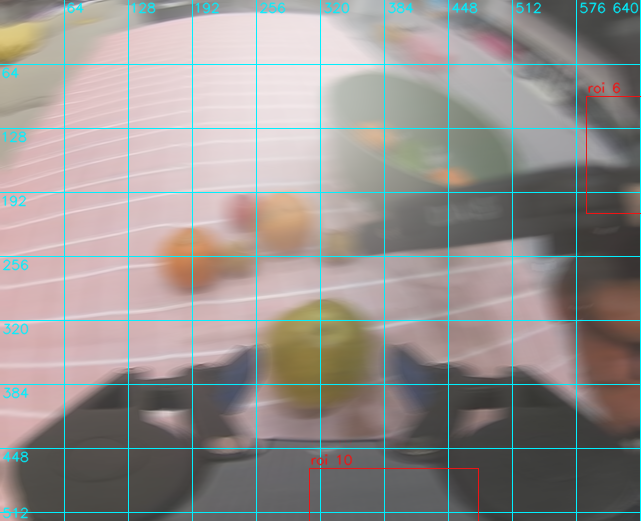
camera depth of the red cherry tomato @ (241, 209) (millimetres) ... 251
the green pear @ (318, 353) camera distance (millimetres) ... 149
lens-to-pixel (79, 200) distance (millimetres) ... 257
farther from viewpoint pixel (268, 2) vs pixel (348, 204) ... pixel (268, 2)
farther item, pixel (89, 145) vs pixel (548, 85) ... pixel (548, 85)
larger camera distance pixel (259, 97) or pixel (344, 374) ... pixel (259, 97)
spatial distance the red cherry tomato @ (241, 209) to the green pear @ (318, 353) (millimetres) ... 146
